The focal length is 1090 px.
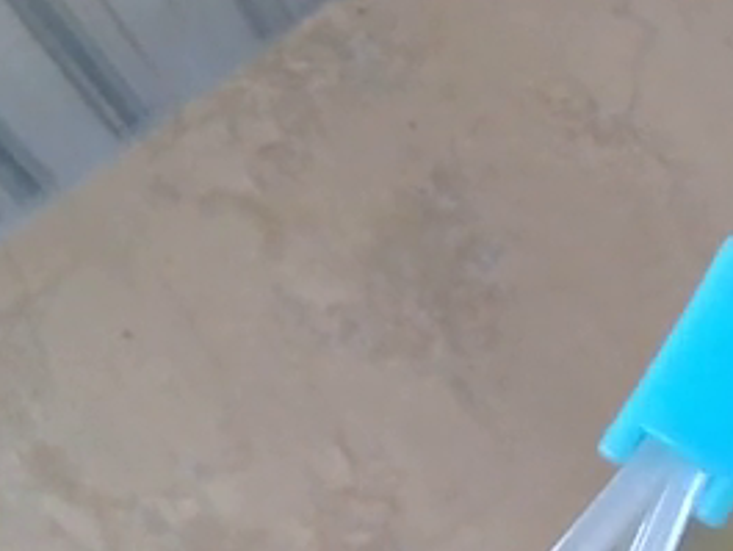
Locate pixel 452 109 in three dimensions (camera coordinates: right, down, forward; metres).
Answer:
(0.049, -0.090, 0.619)

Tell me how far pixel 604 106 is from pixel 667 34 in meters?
0.058

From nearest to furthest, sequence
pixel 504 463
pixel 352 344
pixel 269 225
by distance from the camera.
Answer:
pixel 504 463 → pixel 352 344 → pixel 269 225

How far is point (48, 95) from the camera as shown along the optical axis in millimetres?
727

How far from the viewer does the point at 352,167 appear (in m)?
0.619

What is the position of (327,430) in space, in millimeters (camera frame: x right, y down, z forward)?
(-18, 76, 533)

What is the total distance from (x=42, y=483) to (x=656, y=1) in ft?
1.368

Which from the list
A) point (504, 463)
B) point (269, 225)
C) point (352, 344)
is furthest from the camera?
point (269, 225)

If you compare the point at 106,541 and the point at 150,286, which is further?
the point at 150,286

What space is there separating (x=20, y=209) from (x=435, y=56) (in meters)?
0.298

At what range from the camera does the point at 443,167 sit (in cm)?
59.8

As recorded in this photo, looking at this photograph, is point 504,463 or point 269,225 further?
point 269,225

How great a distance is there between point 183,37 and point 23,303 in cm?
21.0

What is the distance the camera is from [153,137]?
0.683 m

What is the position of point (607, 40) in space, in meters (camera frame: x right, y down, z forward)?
(0.134, -0.130, 0.610)

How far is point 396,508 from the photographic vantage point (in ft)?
1.635

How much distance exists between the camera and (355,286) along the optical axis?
57.5cm

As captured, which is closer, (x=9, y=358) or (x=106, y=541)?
(x=106, y=541)

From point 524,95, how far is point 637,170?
0.086 meters

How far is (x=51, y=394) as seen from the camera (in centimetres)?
60.3

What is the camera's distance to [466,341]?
53.5cm

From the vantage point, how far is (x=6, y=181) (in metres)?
0.749

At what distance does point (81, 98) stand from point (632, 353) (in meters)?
0.409
